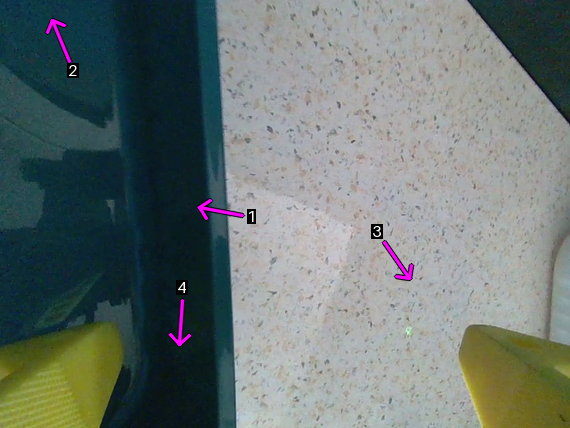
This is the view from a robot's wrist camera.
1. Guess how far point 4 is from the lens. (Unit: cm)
12.1
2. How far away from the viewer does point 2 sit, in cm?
11.9
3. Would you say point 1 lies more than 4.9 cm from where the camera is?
Yep.
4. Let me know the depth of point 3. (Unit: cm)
22.7
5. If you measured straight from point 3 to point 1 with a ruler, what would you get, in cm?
17.4
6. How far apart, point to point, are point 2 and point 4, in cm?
12.1
